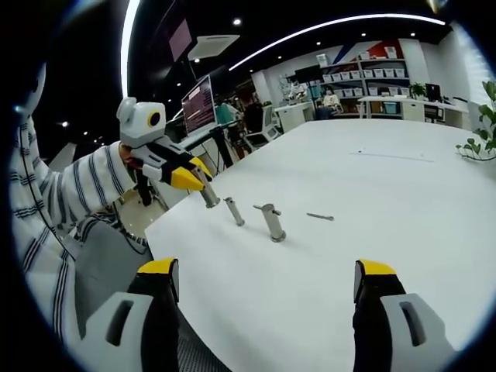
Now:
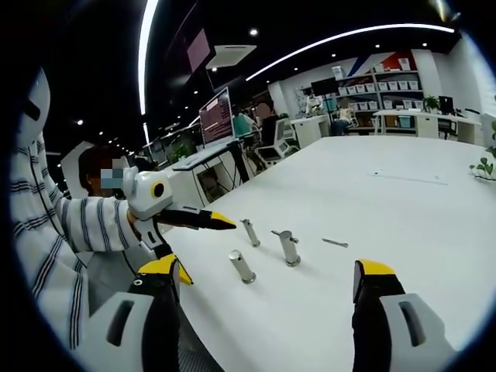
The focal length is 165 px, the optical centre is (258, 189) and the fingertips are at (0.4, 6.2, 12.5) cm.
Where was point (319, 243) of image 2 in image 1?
[304, 218]
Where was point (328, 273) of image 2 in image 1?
[314, 247]
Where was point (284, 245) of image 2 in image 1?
[267, 220]
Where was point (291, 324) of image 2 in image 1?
[279, 301]
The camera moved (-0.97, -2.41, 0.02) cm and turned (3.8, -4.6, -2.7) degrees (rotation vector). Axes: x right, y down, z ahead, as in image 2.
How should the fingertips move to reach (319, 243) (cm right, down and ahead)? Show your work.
Match in image 1: (304, 218)
Lens distortion: too large to triangulate
Estimated depth ≈ 27.4 cm
Right of the camera ≈ 11.2 cm
Down from the camera ≈ 9.9 cm
Offset = (right, down, depth) - fingertips = (11.2, 9.9, 27.4) - (0.4, 6.2, 12.5) = (10.8, 3.7, 14.9) cm
Between the fingers? no
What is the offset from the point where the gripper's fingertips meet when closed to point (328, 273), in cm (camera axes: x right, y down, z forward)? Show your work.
Match in image 1: (314, 247)
Lens distortion: too large to triangulate
Estimated depth ≈ 21.1 cm
Right of the camera ≈ 10.7 cm
Down from the camera ≈ 12.8 cm
Offset = (right, down, depth) - fingertips = (10.7, 12.8, 21.1) - (0.4, 6.2, 12.5) = (10.3, 6.6, 8.6) cm
Between the fingers? no
